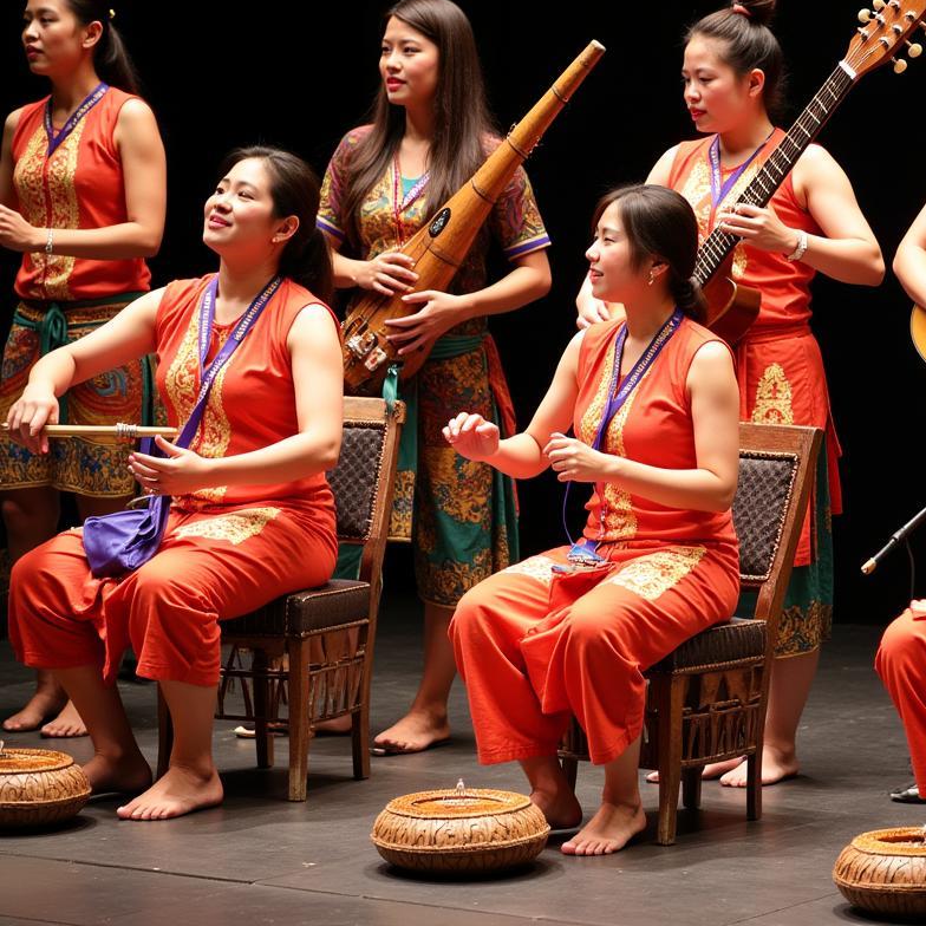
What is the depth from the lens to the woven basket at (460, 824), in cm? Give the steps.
Edge pixels: (370, 830), (550, 830)
Physical size parallel to the image plane ≈ 29.3 cm
Apparent size = 550 - 370 = 180 px
Focal length ≈ 4440 px
Distance = focal length · physical size / apparent size = 4440 · 29.3 / 180 = 722.7 cm
